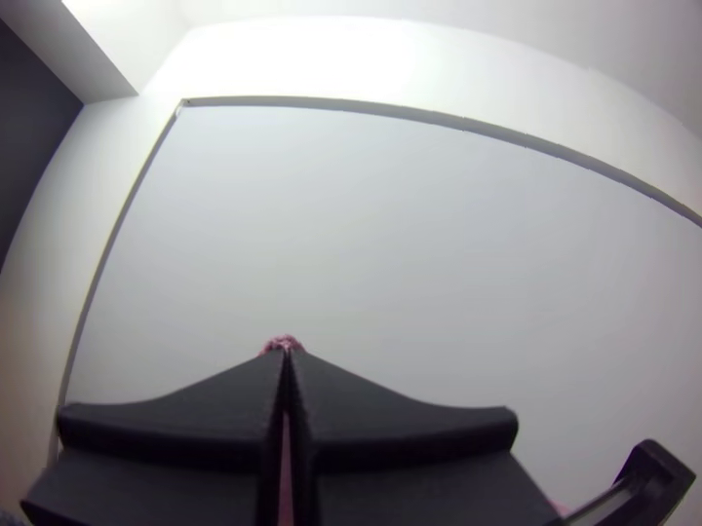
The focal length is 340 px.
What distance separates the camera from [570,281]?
0.52 meters

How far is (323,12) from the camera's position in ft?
3.05

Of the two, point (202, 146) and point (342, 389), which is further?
point (202, 146)

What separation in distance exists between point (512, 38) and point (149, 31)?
4.126 feet

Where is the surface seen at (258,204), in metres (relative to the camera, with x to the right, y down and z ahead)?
(-0.183, -0.120, 0.653)

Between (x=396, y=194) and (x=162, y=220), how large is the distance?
51.0 cm

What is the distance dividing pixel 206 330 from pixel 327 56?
80.4 cm

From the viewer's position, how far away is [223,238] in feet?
2.07

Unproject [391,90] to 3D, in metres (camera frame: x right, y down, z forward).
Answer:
(0.118, -0.429, 0.763)

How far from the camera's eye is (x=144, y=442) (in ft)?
0.11

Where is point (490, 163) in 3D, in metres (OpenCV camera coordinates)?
(0.297, -0.202, 0.635)

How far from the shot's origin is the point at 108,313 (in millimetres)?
598

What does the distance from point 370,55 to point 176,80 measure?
63.6cm

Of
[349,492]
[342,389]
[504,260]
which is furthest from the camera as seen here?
[504,260]

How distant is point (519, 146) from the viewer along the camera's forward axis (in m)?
0.65

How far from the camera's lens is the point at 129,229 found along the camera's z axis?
2.201 ft

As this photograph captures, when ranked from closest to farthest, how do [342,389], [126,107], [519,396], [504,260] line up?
[342,389], [519,396], [504,260], [126,107]

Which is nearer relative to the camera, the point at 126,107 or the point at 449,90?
the point at 449,90

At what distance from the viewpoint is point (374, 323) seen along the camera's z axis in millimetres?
542

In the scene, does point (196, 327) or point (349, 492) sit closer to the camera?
point (349, 492)

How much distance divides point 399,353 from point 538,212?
0.38m

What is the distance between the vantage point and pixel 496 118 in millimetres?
711

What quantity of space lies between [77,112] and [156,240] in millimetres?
916
